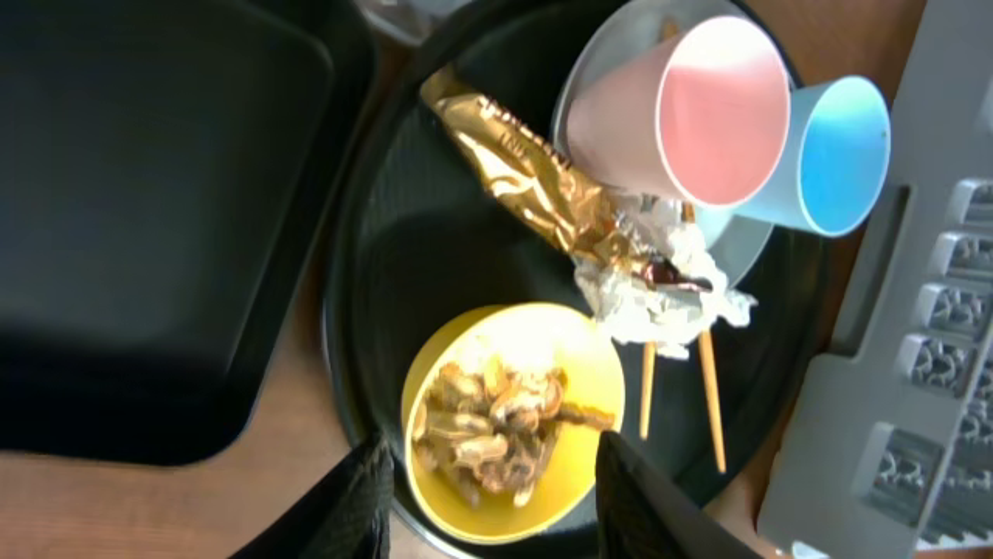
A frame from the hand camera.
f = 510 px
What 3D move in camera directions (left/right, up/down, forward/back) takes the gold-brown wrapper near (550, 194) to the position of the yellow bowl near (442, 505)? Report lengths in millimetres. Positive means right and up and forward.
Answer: -52, -150, +3
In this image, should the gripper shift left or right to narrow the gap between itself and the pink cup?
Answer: right
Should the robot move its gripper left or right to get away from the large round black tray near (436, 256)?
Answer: right
